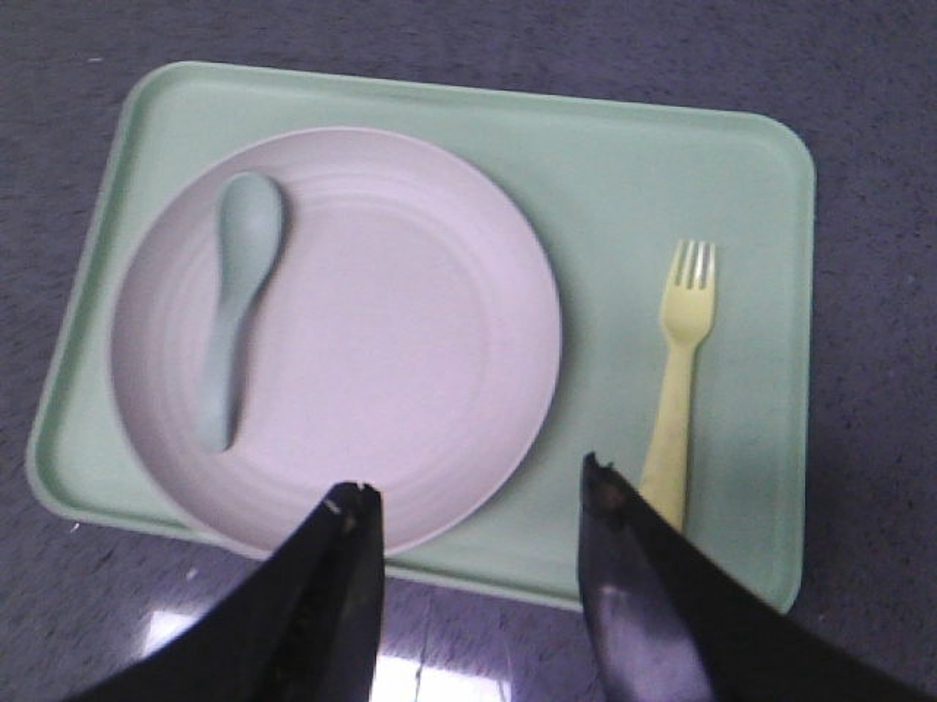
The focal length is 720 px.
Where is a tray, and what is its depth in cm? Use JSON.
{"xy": [612, 182], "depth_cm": 39.1}
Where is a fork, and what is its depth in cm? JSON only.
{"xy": [688, 303], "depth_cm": 36.8}
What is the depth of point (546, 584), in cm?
33.7
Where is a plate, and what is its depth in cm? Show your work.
Position in the image: (401, 357)
Edges: (110, 346), (561, 336)
Apparent span = sqrt((561 - 110)**2 + (346 - 336)**2) = 451 px
Actual span ~ 22.4 cm
Distance from the camera = focal length * actual span / apparent span = 720 * 22.4 / 451 = 35.8 cm
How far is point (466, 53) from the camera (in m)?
0.424
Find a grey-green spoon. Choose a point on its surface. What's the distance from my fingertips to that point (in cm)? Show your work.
Where the fingertips would meet: pixel (482, 531), depth ~ 11.7 cm
Grey-green spoon: pixel (252, 208), depth ~ 38.7 cm
Forward = object depth - fingertip depth = 38.7 - 11.7 = 27.0 cm
Right of the fingertips ~ -11.6 cm
Down from the fingertips ~ -9.9 cm
Total distance = sqrt(forward**2 + right**2 + down**2) = sqrt(27.0**2 + (-11.6)**2 + (-9.9)**2) = 31.0 cm
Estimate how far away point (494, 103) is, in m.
0.405
